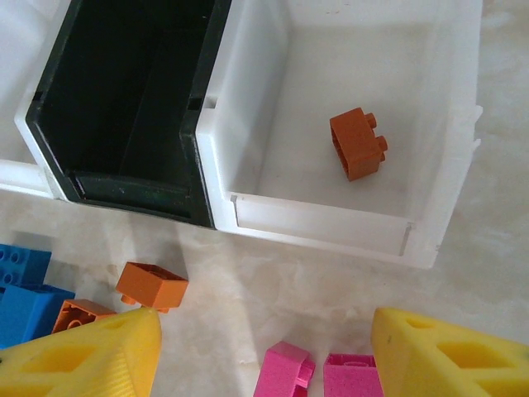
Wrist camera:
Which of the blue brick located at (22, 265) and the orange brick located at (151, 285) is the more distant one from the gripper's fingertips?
the blue brick
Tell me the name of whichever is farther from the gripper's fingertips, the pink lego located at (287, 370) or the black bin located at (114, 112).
the black bin
